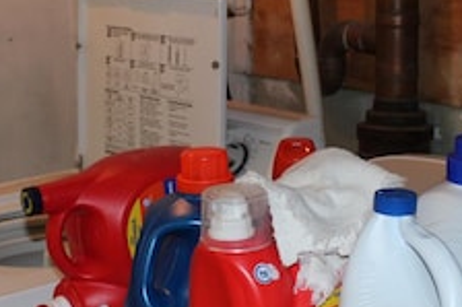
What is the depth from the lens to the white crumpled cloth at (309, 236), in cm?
107.8
